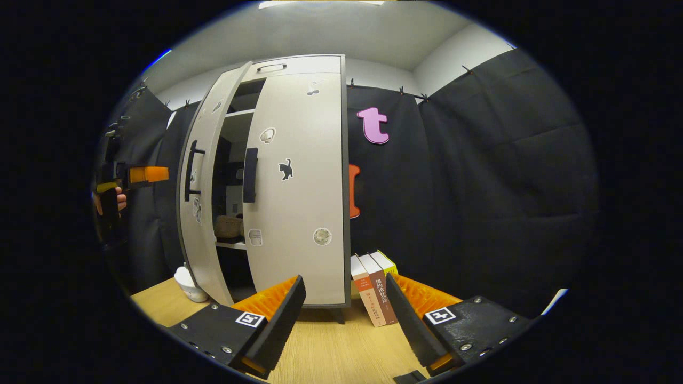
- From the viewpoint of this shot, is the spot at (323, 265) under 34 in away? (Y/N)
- Y
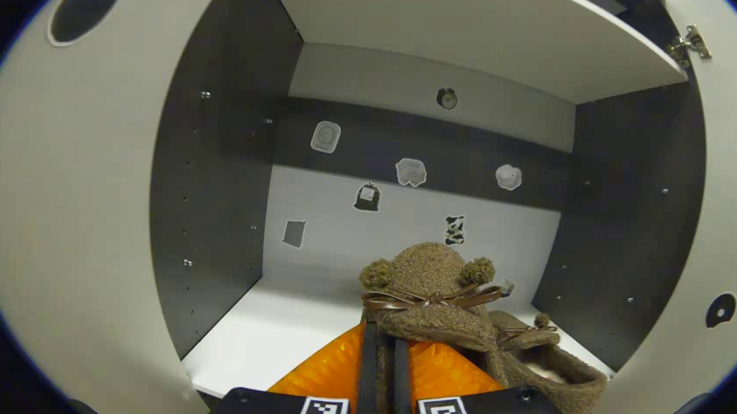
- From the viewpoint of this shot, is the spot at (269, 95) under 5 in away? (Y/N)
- N
